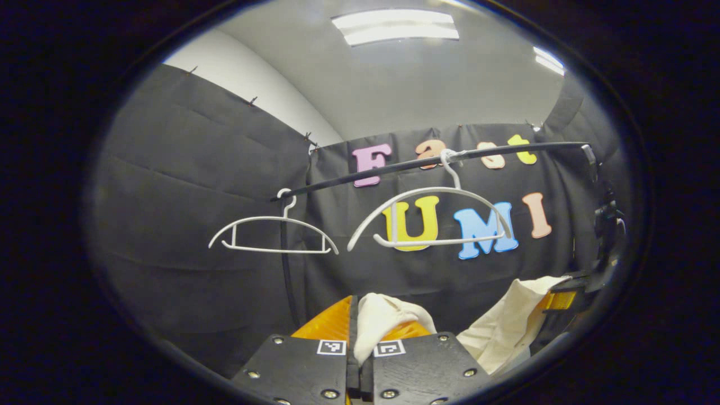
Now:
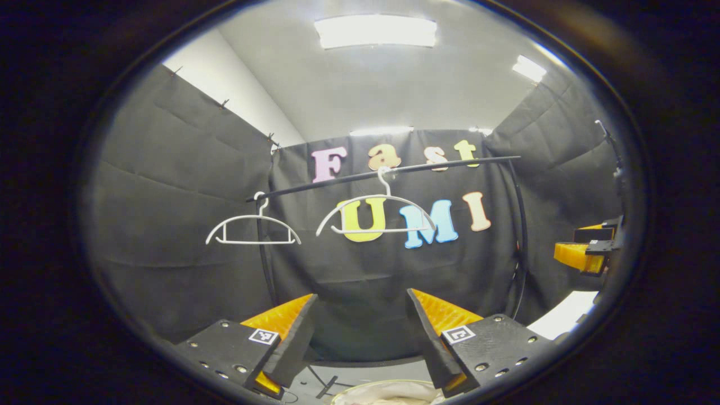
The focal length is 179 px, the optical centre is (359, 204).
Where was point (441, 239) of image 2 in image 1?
[499, 249]
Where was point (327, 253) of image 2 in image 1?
[367, 263]
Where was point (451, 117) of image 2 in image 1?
[494, 113]
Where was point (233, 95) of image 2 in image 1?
[262, 94]
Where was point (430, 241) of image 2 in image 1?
[487, 250]
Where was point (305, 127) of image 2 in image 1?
[344, 128]
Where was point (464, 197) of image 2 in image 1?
[524, 198]
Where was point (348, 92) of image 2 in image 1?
[386, 90]
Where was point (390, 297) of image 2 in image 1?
[438, 314]
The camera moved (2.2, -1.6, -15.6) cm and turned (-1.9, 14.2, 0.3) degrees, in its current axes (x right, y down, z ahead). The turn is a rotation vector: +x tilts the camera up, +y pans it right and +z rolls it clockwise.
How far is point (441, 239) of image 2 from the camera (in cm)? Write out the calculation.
Same point in image 1: (499, 249)
Lens distortion: too large to triangulate
Depth ~ 98.8 cm
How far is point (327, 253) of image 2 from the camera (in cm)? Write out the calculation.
Same point in image 1: (367, 263)
Lens distortion: too large to triangulate
Depth ~ 106.7 cm
